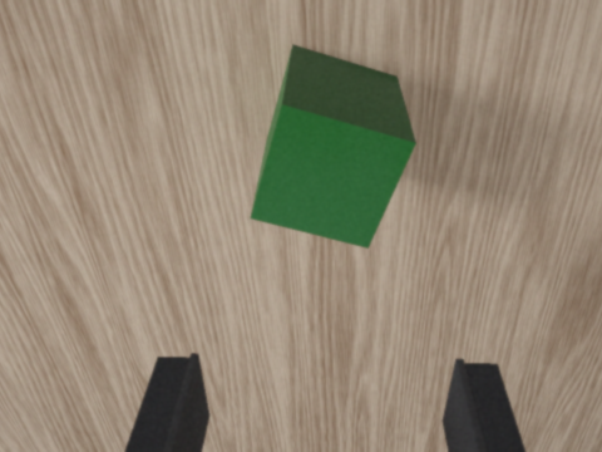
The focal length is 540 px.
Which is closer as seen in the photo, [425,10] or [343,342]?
[425,10]

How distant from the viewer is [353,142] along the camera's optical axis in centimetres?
13.7

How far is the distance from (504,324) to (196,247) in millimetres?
140

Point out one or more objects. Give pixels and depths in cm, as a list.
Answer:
- block (332, 148): 13.9 cm

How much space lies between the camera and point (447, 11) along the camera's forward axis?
0.535ft

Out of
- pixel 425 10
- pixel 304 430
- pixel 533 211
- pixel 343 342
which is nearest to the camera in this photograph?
pixel 425 10

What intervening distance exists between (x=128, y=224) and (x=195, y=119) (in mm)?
56

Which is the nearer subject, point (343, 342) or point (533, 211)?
point (533, 211)

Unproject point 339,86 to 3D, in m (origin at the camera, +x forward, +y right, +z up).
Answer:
(0.153, 0.011, 0.040)

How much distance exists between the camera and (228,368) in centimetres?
26.5

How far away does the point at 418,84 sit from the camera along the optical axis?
177mm

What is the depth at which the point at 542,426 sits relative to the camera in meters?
0.283

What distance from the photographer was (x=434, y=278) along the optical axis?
0.225 m

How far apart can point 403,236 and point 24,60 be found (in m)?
0.148

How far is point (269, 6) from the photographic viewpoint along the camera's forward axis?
16.5 centimetres

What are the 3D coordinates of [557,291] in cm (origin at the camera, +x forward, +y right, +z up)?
(22.7, 11.0, -2.8)

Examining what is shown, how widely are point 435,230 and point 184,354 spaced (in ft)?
0.440

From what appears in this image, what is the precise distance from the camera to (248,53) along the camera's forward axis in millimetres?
173
